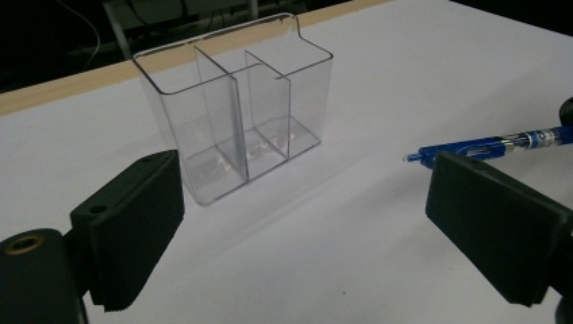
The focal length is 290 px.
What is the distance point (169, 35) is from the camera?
5.928ft

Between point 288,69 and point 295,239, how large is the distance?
14.0 centimetres

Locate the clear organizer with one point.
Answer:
(233, 111)

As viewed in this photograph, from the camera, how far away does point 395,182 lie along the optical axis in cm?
24.1

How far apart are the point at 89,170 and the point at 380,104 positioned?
0.949ft

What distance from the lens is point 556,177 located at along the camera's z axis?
0.811 ft

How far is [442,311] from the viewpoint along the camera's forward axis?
17.2 centimetres

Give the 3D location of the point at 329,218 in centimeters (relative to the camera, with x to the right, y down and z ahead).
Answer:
(3.3, 4.2, 21.7)

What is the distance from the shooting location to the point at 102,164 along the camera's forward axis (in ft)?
0.842

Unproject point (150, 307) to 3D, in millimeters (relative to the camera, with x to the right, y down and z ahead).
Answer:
(-80, 87, 172)

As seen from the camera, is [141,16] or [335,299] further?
[141,16]

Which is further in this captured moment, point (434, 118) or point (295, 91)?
point (434, 118)

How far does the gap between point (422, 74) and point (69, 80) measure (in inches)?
18.19

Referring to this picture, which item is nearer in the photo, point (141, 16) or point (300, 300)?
point (300, 300)

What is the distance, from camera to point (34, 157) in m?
0.263

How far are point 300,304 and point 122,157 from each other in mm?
201

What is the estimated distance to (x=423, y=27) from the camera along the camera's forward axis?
1.531ft

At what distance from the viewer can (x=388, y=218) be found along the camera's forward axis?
0.712ft
